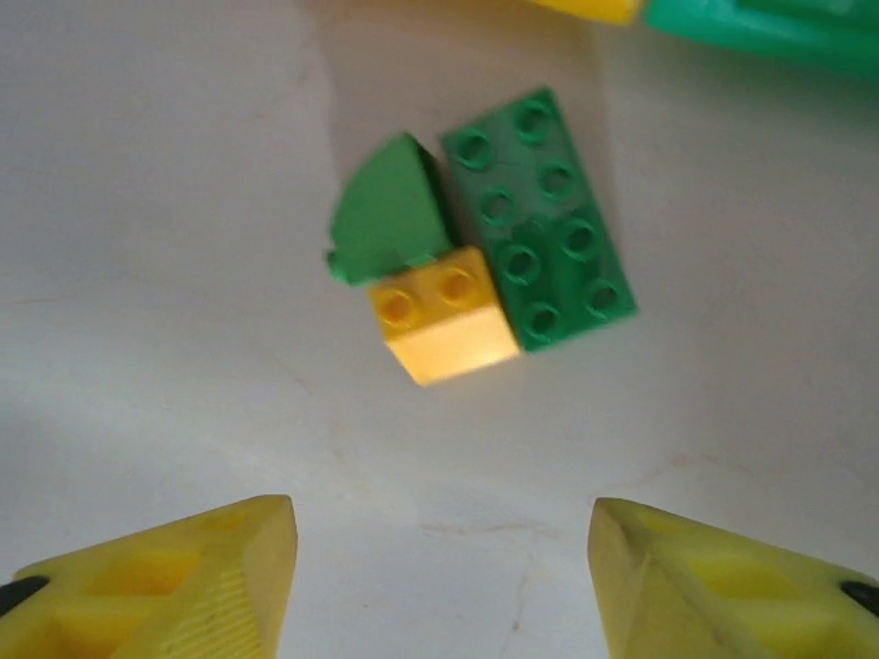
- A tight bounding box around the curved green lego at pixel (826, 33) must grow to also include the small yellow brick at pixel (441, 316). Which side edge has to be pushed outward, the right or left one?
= left
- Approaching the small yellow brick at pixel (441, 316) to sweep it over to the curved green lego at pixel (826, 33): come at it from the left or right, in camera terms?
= left
